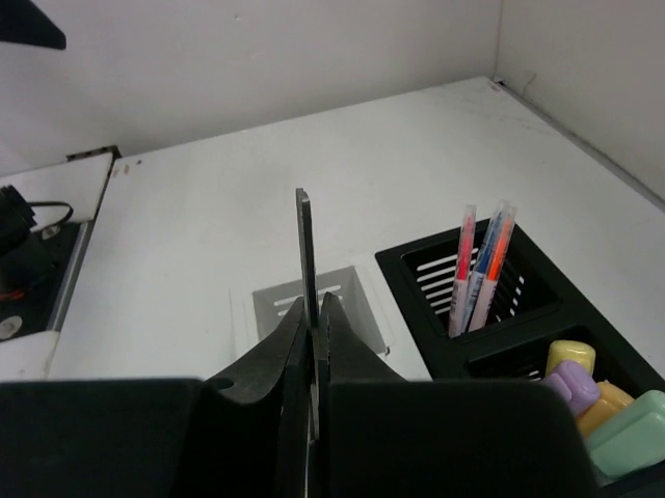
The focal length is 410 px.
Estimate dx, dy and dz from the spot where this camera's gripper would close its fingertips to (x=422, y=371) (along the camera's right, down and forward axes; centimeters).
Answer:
(5.4, 4.8, 7.9)

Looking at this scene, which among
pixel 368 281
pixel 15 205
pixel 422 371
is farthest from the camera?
pixel 15 205

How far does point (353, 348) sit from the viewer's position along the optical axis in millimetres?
94

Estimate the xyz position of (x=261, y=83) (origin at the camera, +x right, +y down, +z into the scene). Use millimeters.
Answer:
(-130, -300, 726)

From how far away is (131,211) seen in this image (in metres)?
0.604

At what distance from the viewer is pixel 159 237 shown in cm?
55.1

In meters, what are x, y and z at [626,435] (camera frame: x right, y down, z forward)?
(0.131, 0.083, 0.183)

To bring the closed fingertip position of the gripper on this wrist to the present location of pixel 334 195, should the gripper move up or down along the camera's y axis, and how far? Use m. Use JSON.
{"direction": "up", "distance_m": 0.097}

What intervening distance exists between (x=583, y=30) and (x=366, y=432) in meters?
0.700

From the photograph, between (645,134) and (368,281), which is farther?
(645,134)

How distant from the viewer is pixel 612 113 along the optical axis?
0.540m

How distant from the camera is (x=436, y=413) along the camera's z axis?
3.2 centimetres

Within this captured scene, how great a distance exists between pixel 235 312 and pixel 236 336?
0.76 inches

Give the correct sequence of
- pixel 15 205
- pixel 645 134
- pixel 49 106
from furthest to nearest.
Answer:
pixel 49 106 > pixel 645 134 > pixel 15 205

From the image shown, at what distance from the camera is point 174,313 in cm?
45.1

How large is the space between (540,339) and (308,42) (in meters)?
0.641

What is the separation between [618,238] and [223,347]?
0.438 metres

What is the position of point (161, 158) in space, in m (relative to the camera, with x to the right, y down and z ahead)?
(-0.298, -0.162, 0.704)

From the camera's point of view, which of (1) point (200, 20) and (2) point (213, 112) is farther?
(2) point (213, 112)

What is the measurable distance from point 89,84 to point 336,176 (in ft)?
1.465

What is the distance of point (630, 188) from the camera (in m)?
0.499

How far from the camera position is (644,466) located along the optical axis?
18.3 cm

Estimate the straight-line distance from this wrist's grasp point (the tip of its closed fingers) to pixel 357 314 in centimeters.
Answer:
16.3

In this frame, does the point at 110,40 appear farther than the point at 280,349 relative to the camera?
Yes

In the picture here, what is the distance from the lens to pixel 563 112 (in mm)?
633

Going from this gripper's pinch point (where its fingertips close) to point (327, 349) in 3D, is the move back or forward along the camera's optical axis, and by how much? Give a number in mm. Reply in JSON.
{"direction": "back", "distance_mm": 55}

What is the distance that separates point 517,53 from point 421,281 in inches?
23.62
